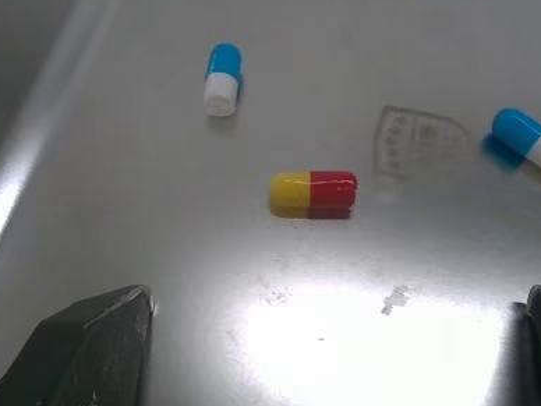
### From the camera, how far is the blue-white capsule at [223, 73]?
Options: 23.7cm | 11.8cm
11.8cm

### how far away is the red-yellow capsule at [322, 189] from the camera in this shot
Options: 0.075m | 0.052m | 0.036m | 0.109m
0.109m

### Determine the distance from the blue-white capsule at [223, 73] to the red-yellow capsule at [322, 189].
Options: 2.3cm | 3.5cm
3.5cm

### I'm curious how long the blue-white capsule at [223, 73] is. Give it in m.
0.016m.

